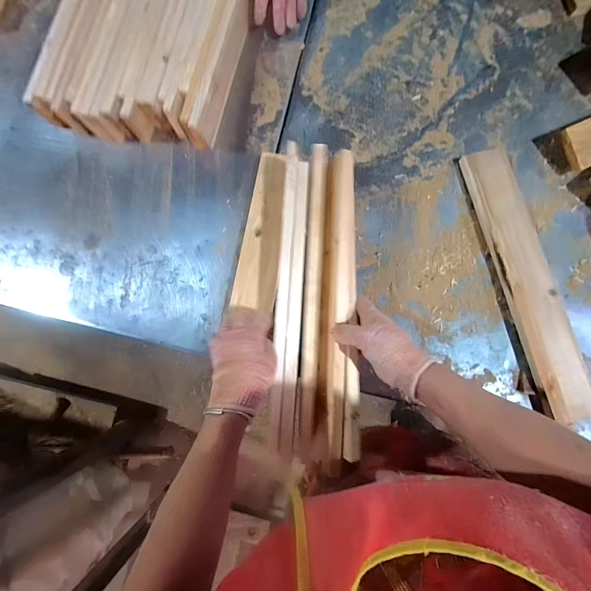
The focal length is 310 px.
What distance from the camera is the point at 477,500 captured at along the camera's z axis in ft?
0.685

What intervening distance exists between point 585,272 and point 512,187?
0.206 metres

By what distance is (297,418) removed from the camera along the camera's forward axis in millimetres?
484

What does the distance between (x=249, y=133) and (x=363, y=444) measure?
0.728 m

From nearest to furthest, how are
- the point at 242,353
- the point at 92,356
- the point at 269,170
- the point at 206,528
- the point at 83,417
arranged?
the point at 206,528 < the point at 242,353 < the point at 269,170 < the point at 83,417 < the point at 92,356

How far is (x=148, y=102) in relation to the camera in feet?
1.911

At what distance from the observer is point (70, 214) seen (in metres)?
0.638

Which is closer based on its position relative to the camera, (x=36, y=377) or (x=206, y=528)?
(x=206, y=528)

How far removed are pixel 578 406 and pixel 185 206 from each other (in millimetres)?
796

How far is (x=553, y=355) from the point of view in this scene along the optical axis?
543 millimetres

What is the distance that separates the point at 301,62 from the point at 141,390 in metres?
1.283

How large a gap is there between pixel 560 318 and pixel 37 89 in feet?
3.470

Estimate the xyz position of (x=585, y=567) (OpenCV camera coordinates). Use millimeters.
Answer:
(151, 142, 167)

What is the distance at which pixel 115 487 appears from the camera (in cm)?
106.7

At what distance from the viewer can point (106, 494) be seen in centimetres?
102.5

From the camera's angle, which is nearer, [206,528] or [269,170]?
[206,528]

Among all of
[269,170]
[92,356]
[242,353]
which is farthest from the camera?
[92,356]

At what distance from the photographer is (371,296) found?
1.916 feet

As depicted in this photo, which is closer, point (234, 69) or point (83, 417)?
point (234, 69)

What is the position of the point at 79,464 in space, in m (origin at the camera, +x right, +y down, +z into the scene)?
(-0.639, 0.500, 0.906)

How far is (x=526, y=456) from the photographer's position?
31.6 cm

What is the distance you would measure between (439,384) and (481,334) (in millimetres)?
261

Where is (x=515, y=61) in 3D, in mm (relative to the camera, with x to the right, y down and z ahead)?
(456, -485, 654)
